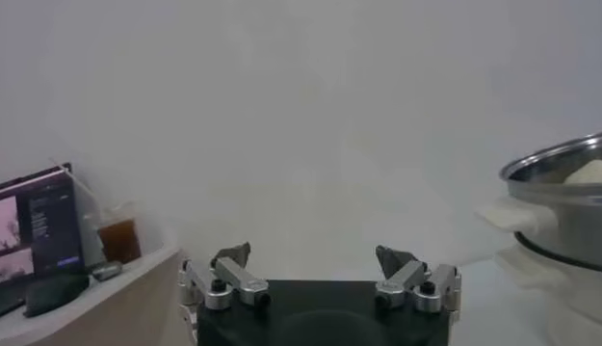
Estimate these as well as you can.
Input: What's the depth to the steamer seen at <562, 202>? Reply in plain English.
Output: In camera coordinates, the steamer seen at <562, 202> has a depth of 0.264 meters.
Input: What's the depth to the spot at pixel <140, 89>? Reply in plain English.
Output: In camera coordinates, the spot at pixel <140, 89> has a depth of 0.682 meters.
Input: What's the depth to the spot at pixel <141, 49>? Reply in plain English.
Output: In camera coordinates, the spot at pixel <141, 49> has a depth of 0.676 meters.
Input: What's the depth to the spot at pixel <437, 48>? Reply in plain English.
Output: In camera coordinates, the spot at pixel <437, 48> has a depth of 0.610 meters.
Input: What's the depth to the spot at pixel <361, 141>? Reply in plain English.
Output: In camera coordinates, the spot at pixel <361, 141> has a depth of 0.639 meters.
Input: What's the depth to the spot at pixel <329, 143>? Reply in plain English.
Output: In camera coordinates, the spot at pixel <329, 143> has a depth of 0.646 meters.
